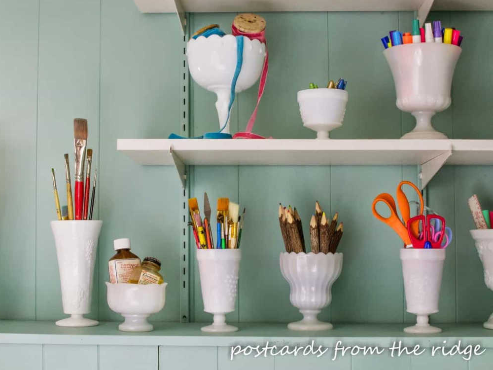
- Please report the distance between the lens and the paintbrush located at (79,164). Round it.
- roughly 2.3 m
